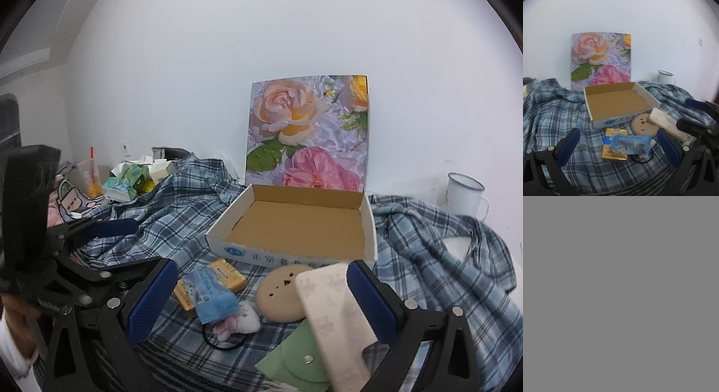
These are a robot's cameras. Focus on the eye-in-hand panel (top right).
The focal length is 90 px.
Q: Need to know the nearer one: the point at (573, 32) or the yellow pack located at (614, 153).
A: the yellow pack located at (614, 153)
Q: How far does the camera sit from the open cardboard box located at (617, 121), in millimetres?
A: 250 mm
Q: Estimate the distance between the camera and the plaid shirt located at (548, 114). Use millimetres.
A: 228 mm
Q: What's the as-the-crow-flies distance from the floral board located at (600, 59) to the point at (573, 32), in millimetres?
A: 214 mm
Q: How far off is the point at (675, 130) from whoever took this picture, in millimetres?
A: 215 mm
Q: depth from camera for the cream padded case located at (664, 122)
Use millimetres.
A: 234 mm
Q: i need the depth for the floral board located at (600, 59)
Use millimetres.
A: 395 mm
